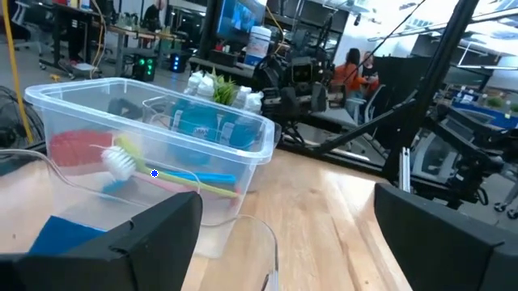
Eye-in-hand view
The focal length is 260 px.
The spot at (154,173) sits 20.5 centimetres from the gripper's fingertips.
